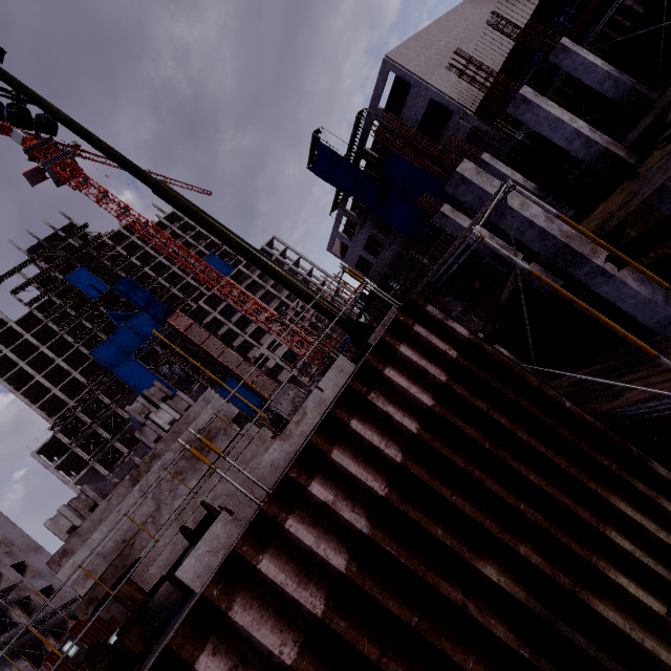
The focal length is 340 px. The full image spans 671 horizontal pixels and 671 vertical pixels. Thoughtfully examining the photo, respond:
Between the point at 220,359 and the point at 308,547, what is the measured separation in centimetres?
6182

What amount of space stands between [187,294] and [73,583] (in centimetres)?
7902

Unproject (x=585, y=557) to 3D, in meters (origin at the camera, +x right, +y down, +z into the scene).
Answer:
(3.53, 3.13, 4.74)

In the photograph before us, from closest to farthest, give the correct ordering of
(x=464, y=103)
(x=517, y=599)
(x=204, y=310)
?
(x=517, y=599) < (x=464, y=103) < (x=204, y=310)

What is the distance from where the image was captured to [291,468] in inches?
173

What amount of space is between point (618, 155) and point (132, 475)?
15.5 m

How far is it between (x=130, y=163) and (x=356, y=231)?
36.0 m

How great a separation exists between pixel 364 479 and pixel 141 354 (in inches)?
2702

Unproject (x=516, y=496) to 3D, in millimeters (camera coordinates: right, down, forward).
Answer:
(2662, 2368, 4938)

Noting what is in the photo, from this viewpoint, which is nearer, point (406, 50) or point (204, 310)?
point (406, 50)

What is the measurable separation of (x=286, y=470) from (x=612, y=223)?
10.2 m

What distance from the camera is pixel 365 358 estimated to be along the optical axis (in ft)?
18.0

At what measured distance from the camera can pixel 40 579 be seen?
35594 mm

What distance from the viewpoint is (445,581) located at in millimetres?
4266

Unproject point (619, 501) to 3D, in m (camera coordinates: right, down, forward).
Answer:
(4.39, 2.57, 5.20)

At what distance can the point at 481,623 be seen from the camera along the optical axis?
414cm

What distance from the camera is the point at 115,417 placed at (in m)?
59.9

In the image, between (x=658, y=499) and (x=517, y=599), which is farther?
(x=658, y=499)

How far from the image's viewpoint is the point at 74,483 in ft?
174

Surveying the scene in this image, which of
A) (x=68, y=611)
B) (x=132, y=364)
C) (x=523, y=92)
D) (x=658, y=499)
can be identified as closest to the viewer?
(x=658, y=499)

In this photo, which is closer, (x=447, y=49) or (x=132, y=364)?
(x=447, y=49)

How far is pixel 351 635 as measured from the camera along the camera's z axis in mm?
3822

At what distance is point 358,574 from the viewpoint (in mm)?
4074
